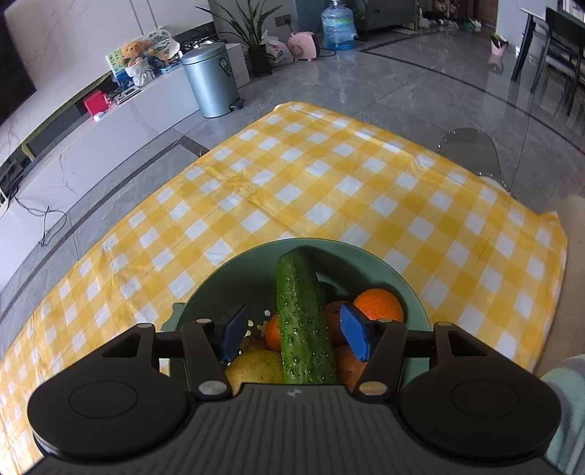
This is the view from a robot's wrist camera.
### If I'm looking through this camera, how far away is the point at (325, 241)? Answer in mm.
224

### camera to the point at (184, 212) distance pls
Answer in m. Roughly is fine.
0.39

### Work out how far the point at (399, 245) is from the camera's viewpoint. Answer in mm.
302

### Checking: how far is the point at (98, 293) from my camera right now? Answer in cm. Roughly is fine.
33

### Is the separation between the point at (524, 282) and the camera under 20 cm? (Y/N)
N

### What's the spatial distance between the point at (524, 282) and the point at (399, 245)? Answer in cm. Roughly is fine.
18

